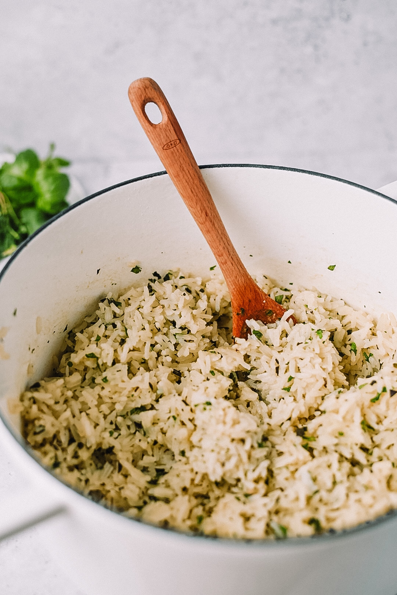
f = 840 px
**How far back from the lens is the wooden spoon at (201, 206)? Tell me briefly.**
I'd estimate 661 mm.

